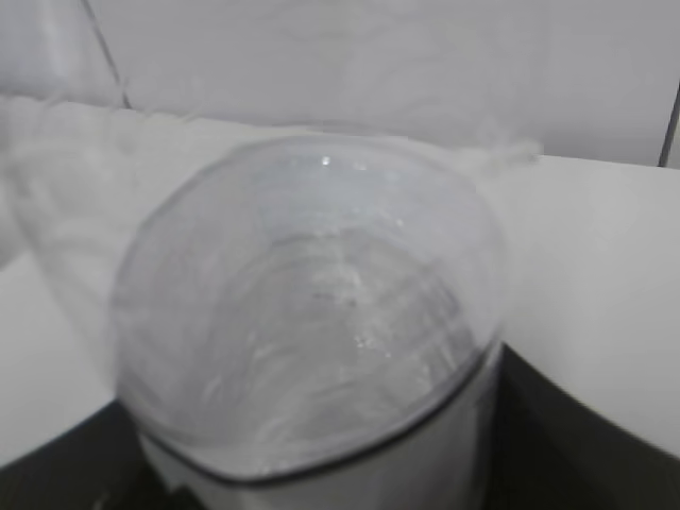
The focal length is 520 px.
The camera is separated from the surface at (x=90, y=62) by 470mm.
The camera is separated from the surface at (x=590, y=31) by 283mm.
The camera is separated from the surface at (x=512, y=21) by 296mm.
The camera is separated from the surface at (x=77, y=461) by 68mm.
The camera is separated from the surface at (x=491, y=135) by 339mm.
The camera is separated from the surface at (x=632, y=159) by 317mm.
